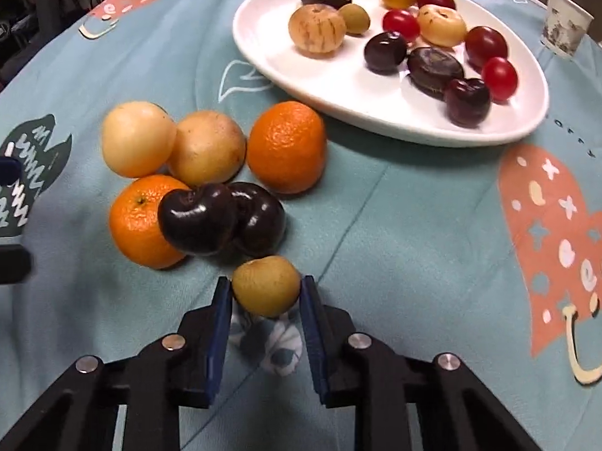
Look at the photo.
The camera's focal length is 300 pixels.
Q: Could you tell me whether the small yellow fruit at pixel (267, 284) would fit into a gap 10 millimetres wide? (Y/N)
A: N
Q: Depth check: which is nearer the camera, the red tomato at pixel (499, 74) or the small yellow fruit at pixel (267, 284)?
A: the small yellow fruit
